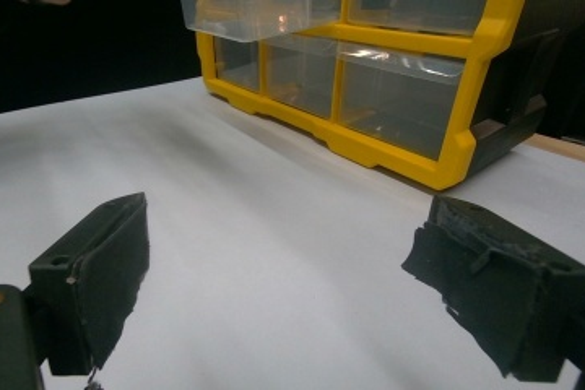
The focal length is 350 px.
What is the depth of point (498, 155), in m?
0.306
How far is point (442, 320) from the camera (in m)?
0.190
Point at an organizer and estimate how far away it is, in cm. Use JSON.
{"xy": [407, 82], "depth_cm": 28.7}
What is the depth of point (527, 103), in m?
0.295
